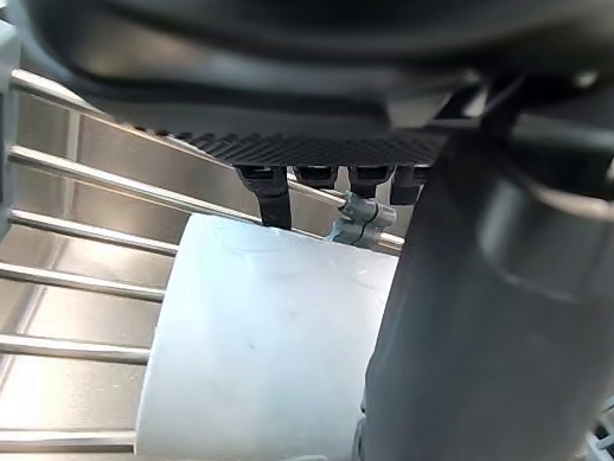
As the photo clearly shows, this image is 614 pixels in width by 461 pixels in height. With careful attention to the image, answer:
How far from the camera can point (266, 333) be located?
82 millimetres

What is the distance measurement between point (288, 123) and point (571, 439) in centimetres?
6.7

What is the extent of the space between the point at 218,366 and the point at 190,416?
1.3cm

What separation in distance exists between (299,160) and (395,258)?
0.134 ft

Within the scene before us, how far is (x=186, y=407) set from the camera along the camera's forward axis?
0.078 m

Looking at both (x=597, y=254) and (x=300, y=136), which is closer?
(x=597, y=254)

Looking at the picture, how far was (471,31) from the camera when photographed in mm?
43

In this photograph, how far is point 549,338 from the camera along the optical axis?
0.044m

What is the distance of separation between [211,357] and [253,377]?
10mm

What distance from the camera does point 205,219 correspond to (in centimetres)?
9.5

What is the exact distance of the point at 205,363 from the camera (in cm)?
7.9

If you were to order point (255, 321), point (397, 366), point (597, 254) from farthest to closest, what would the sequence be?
point (255, 321) → point (397, 366) → point (597, 254)

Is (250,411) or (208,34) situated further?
(250,411)

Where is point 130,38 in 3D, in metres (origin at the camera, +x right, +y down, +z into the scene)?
(-0.023, -0.025, 0.050)

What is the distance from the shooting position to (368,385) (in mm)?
70

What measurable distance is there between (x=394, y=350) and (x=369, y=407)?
0.057 feet

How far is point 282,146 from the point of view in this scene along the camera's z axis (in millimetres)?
74

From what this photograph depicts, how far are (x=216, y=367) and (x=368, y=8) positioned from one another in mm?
72

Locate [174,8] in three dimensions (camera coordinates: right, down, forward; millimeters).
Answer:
(-16, -26, 46)

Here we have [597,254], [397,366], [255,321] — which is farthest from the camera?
[255,321]

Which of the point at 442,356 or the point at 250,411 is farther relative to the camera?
the point at 250,411

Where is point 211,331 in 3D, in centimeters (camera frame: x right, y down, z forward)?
(-2.2, 2.3, 8.1)

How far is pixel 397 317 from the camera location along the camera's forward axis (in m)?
0.060
